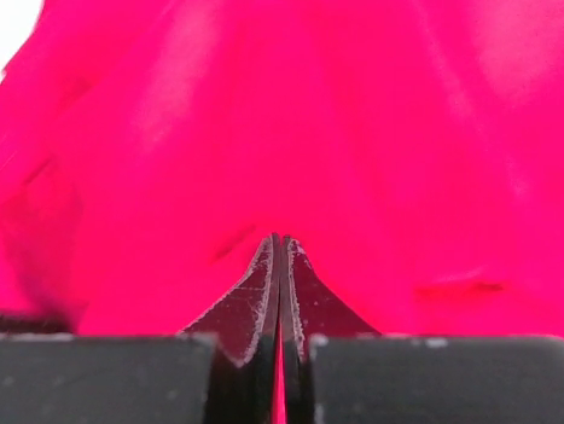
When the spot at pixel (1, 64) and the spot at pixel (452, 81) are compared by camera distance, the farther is the spot at pixel (1, 64).
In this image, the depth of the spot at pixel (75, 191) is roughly 0.191 metres.
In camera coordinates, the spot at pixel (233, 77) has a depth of 0.174 metres.
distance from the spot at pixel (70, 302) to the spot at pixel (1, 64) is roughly 0.112 metres
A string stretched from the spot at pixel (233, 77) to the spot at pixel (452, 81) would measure 0.078 metres.
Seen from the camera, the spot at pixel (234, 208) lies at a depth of 0.176 metres.
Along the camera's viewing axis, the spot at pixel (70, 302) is 0.199 metres out.
